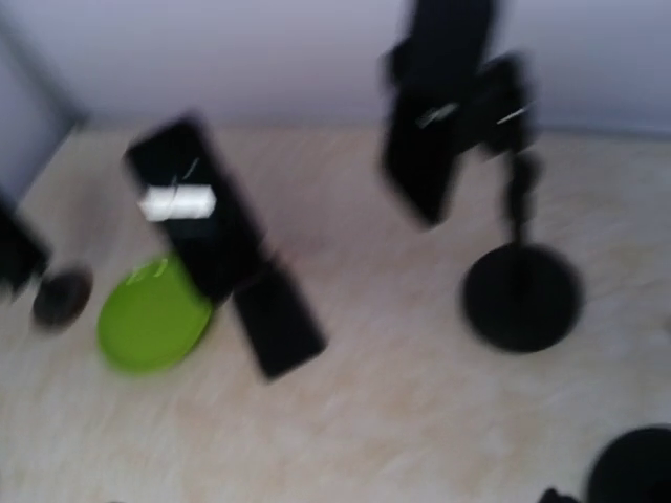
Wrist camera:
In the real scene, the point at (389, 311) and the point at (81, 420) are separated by 35.6 centimeters, point to point.
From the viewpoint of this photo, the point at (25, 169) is 87.8 centimeters away.
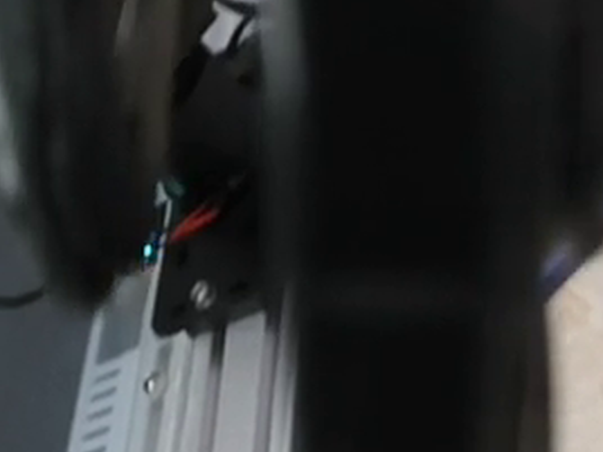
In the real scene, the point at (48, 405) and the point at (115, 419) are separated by 5.5 centimeters, point to point.
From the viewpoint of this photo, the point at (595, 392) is 38.4 centimeters away.
